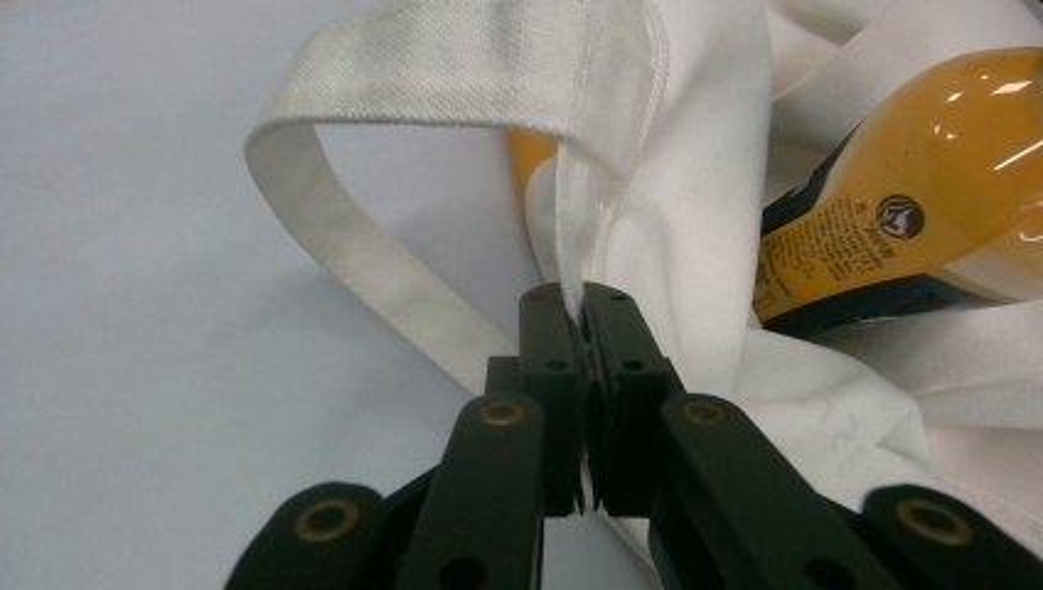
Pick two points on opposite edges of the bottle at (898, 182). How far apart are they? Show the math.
Actual span ≈ 5.4 cm
Edges: (885, 102), (919, 310)
Apparent span = √((919 - 885)² + (310 - 102)²) = 211 px
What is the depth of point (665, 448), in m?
0.073
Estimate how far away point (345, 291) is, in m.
0.201
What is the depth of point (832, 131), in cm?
19.5
